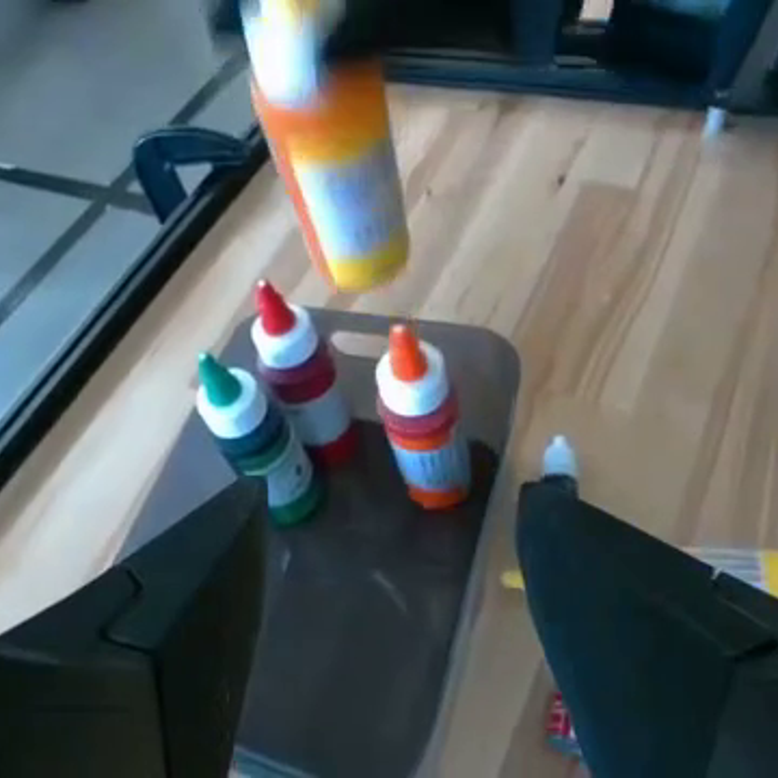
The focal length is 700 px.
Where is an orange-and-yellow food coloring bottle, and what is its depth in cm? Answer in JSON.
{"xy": [327, 152], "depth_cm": 18.1}
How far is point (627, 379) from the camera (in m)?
0.376
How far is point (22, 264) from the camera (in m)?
2.002
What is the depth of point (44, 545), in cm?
39.5
